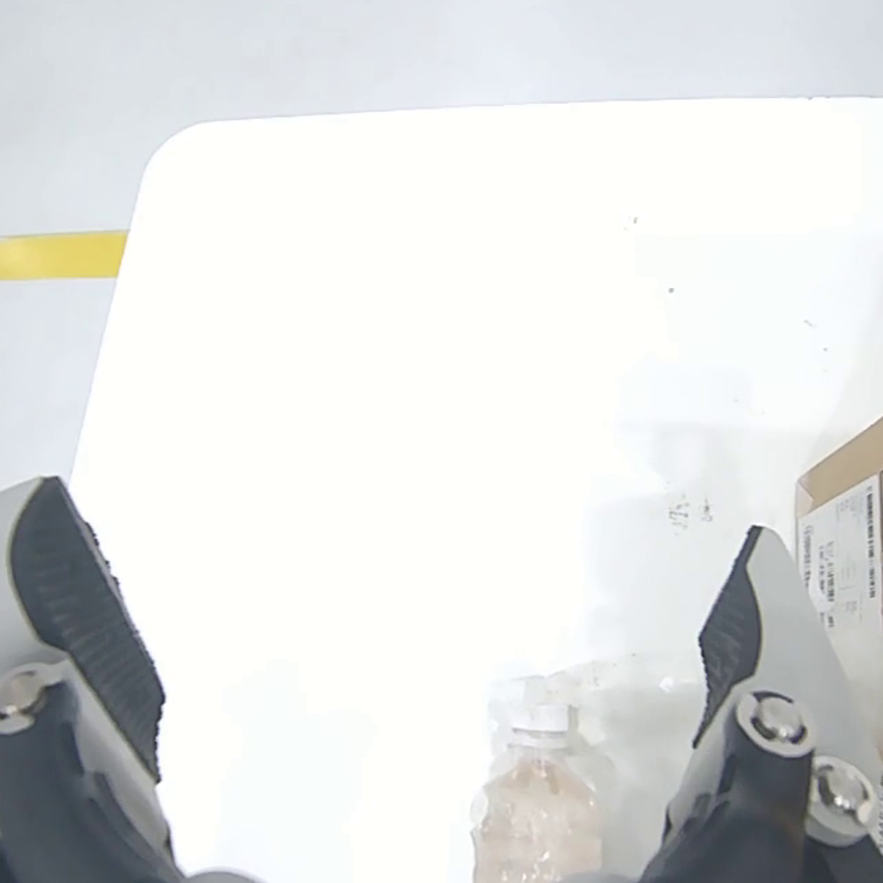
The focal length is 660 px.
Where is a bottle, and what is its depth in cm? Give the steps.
Location: (538, 827)
Endpoints: (478, 809), (601, 809)
Span in the image = 601 - 478 = 123 px
Real span: about 6.2 cm
Depth = focal length * real span / span in the image = 660 * 6.2 / 123 = 33.3 cm
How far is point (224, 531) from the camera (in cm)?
42.1
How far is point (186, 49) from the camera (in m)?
1.37
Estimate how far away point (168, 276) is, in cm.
47.8
